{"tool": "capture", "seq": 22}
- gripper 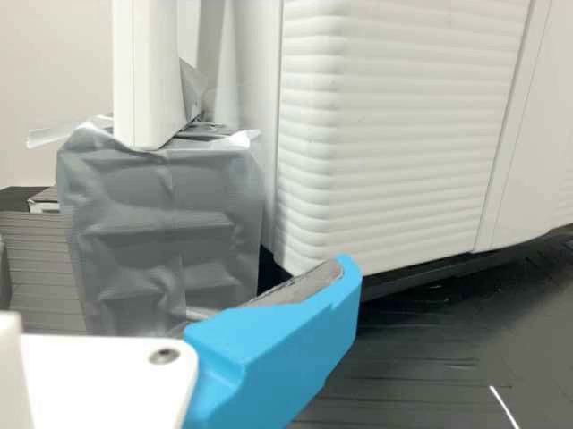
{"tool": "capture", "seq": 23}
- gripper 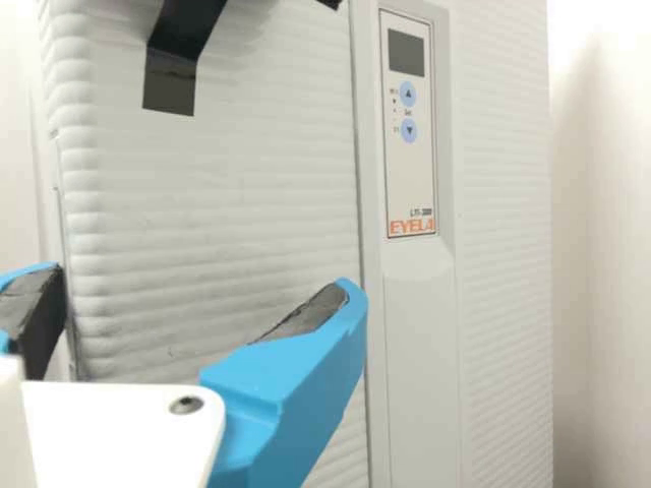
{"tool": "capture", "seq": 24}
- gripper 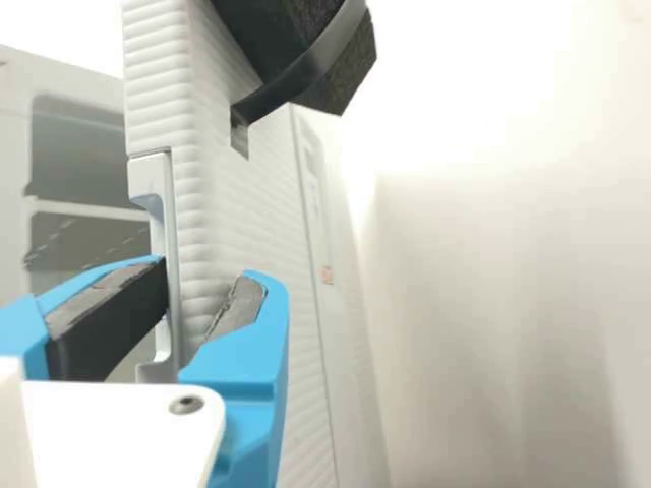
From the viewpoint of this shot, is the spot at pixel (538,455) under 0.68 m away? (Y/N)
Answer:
Y
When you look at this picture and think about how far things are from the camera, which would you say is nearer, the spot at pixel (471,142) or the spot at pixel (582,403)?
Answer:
spot at pixel (582,403)
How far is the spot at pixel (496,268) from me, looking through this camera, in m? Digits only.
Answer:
0.360
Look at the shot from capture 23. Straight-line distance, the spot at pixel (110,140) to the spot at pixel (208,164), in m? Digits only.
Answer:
0.025
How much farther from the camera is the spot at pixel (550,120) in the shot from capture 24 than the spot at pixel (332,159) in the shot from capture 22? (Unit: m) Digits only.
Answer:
0.186
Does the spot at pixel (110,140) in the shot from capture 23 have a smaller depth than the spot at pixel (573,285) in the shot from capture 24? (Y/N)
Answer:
Y
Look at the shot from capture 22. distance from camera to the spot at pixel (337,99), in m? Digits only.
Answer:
0.163
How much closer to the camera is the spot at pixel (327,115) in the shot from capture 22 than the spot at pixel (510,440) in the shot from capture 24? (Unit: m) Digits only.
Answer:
0.171
